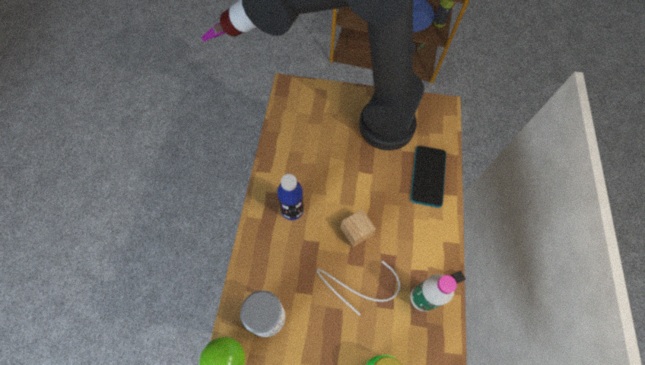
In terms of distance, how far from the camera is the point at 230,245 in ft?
5.238

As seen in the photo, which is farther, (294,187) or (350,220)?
(350,220)

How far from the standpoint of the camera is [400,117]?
833 millimetres

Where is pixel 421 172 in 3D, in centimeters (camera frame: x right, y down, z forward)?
(24.1, -2.5, 92.4)

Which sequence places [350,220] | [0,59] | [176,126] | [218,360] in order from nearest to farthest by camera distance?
[218,360]
[350,220]
[176,126]
[0,59]

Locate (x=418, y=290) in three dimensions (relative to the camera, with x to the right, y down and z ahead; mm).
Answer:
(188, 212, 745)

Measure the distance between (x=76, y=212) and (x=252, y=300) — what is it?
1333mm

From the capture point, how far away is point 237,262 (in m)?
0.827

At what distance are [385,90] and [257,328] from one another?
532mm

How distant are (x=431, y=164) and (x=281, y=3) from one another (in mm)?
501

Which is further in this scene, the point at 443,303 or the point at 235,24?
the point at 235,24

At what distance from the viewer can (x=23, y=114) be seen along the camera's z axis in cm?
184.2

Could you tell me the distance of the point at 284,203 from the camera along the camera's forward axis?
0.783 m

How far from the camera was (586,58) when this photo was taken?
2.100 meters

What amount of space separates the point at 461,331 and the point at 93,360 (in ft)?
4.357

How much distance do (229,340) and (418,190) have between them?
523 mm

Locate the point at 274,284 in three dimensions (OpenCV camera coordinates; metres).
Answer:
(-0.102, 0.215, 0.810)

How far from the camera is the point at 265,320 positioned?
0.675m

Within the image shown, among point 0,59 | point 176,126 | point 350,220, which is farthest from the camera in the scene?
point 0,59

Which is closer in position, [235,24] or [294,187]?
[294,187]

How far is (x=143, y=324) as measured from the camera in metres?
1.456

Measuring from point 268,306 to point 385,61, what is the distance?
1.672 feet

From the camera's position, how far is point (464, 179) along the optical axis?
69.30 inches
